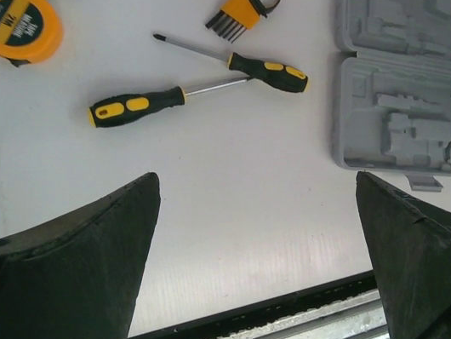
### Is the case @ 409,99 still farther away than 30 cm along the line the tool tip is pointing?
no

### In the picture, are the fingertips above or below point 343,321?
above

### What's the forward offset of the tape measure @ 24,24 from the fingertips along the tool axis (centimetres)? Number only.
16

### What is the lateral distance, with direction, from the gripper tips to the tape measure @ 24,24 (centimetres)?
left 19

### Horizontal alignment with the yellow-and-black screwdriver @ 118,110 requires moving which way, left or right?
left

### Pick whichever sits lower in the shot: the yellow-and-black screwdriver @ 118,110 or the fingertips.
the fingertips

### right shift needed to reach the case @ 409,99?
yes

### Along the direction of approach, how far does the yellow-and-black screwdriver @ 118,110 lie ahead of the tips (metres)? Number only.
0.12

